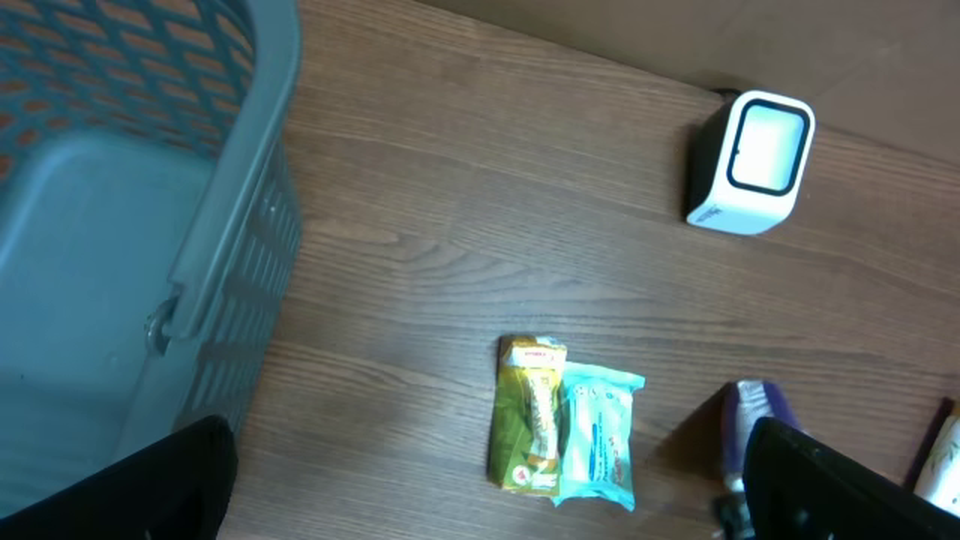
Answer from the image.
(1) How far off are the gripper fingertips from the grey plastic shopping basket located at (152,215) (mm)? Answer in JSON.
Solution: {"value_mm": 446}
